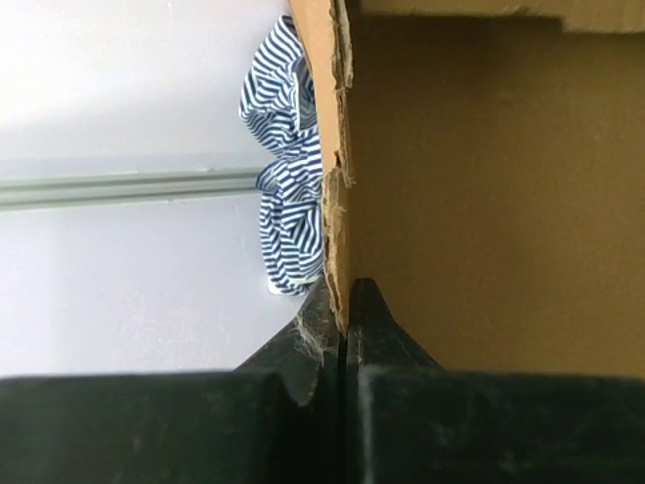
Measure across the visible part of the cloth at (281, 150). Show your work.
Actual span ≈ 34.2 cm
Edges: (269, 35), (297, 294)
Span in pixels = √((297 − 269)² + (294 − 35)²) = 261 px
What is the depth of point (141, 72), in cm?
61.0
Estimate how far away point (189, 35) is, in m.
0.586
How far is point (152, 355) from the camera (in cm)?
64.8
